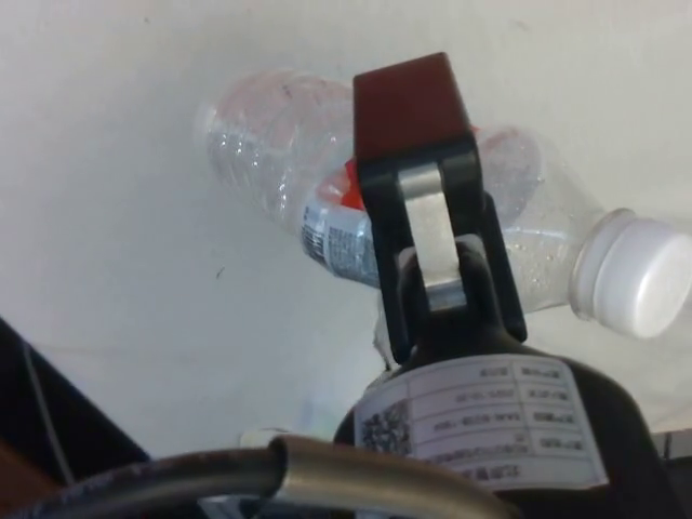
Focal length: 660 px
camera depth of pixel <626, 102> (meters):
0.511
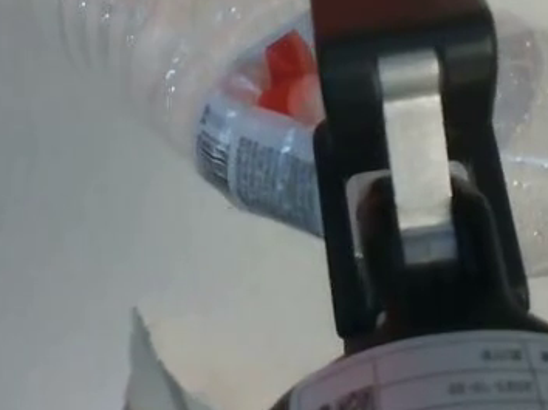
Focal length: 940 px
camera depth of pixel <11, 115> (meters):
0.515
